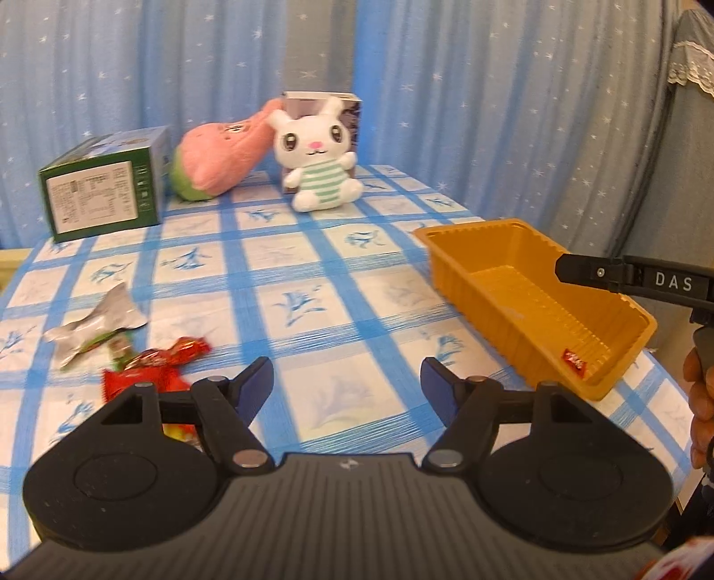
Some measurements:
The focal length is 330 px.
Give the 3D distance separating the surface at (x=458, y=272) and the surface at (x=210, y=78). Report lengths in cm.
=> Roughly 71.7 centimetres.
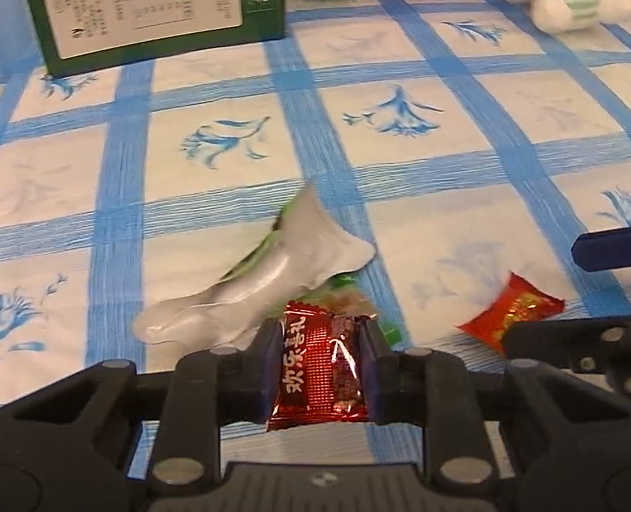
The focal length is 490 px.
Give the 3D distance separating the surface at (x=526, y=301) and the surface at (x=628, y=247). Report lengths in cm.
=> Roughly 5.2 centimetres.
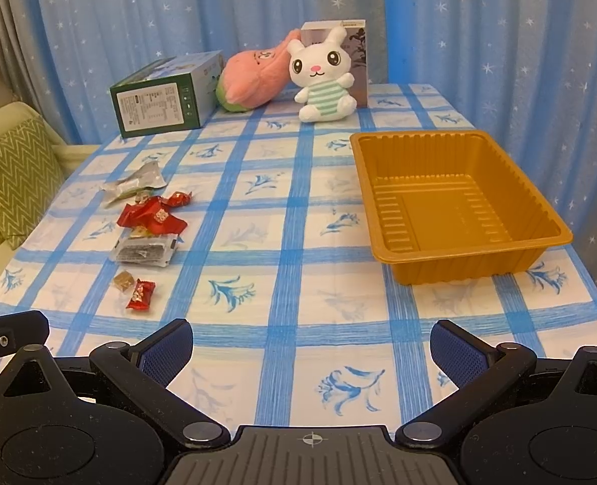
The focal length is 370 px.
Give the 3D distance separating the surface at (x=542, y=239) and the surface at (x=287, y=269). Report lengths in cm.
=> Roughly 27.2 centimetres.
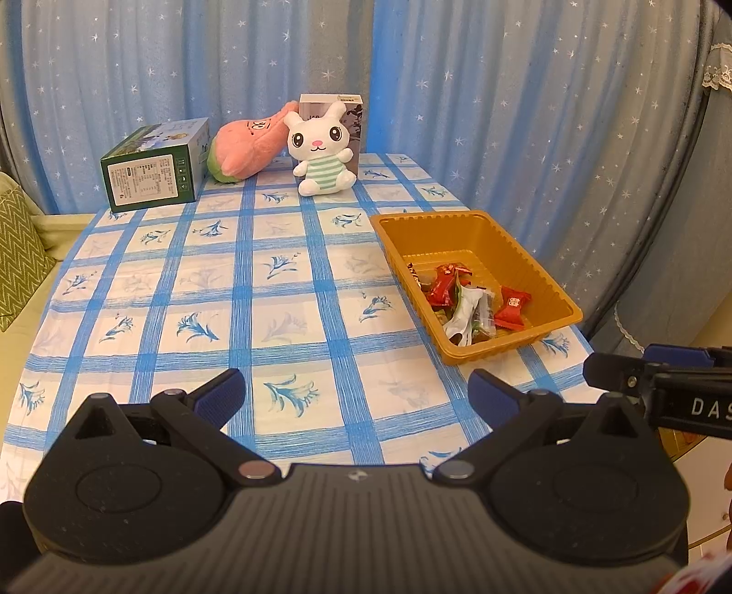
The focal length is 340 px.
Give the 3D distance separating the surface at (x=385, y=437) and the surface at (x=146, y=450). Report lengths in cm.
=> Roughly 28.7 centimetres.
